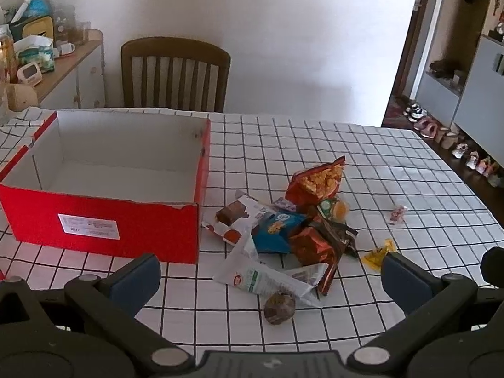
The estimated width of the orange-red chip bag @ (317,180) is 2 inches.
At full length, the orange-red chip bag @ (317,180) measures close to 4 inches.
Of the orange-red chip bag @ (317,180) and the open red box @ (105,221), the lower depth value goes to the open red box.
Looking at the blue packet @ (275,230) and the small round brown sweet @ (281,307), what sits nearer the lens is the small round brown sweet.
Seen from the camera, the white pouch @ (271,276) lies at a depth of 15 inches.
